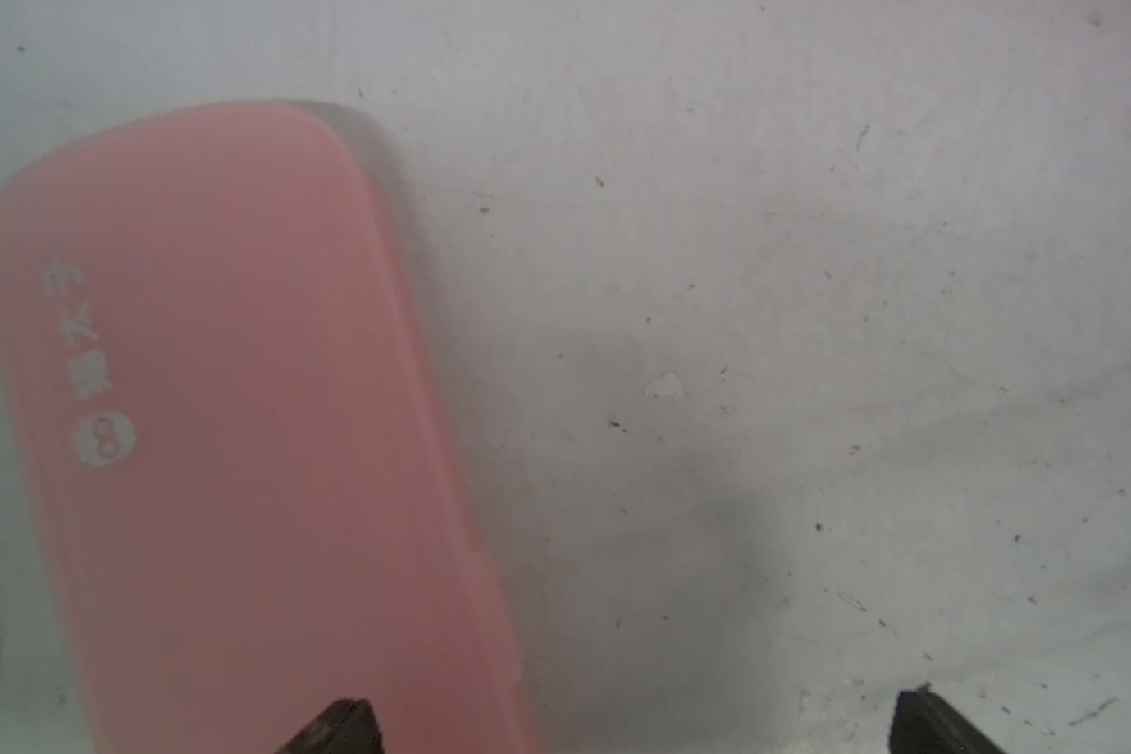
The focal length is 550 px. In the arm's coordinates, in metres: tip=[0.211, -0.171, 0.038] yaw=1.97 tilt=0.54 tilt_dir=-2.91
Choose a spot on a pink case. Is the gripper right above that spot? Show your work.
Pink case: pixel (271, 572)
Where the gripper would land: (604, 659)
Offset right in the image ≈ -0.069 m
Offset up in the image ≈ 0.020 m
Image right, in the arm's axes = (cos(yaw), sin(yaw)) = (cos(1.97), sin(1.97)) = (-0.389, 0.921)
Image up, in the arm's axes = (-sin(yaw), cos(yaw)) = (-0.921, -0.389)
Move = offset right · image right + offset up · image up = -0.069 · (-0.389, 0.921) + 0.020 · (-0.921, -0.389) = (0.008, -0.071) m
Goal = tip + move = (0.211, -0.171) + (0.008, -0.071) = (0.219, -0.242) m
Distance to move = √(0.008² + (-0.071)²) = 0.071 m
Lined up (within 0.02 m)? 0.071 ≥ 0.02, so no
